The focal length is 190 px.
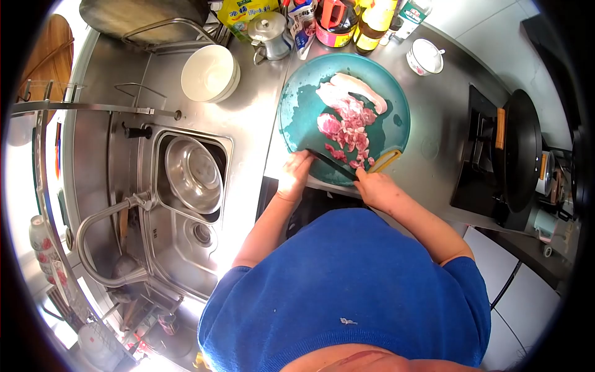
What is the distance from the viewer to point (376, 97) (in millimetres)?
424

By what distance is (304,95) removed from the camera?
0.459 metres

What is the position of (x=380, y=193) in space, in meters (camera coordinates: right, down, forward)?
(0.167, 0.038, 0.351)

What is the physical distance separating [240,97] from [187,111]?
185mm

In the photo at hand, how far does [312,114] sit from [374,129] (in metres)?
0.167

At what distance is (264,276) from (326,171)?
0.321 metres

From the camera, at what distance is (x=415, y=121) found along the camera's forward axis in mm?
468

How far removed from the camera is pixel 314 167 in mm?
494

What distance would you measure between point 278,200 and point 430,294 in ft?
1.230

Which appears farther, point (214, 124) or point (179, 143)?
point (179, 143)

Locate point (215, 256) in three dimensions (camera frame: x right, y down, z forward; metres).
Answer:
(-0.397, 0.405, 0.823)

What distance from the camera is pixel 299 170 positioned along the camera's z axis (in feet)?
1.410

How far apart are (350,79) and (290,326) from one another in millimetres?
492

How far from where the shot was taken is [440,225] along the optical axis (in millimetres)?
290

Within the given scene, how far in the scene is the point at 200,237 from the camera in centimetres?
85.6

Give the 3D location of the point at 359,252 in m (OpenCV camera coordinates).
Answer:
(0.088, 0.109, 0.239)

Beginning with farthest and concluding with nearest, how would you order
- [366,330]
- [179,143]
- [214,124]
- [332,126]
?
1. [179,143]
2. [214,124]
3. [332,126]
4. [366,330]

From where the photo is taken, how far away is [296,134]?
48.1 cm

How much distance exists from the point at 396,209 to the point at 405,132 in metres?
0.245

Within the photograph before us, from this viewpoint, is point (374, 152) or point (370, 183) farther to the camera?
point (374, 152)

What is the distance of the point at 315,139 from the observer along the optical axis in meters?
0.477

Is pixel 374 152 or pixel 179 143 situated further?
pixel 179 143

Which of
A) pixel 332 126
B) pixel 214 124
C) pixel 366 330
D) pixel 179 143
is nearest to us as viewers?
pixel 366 330
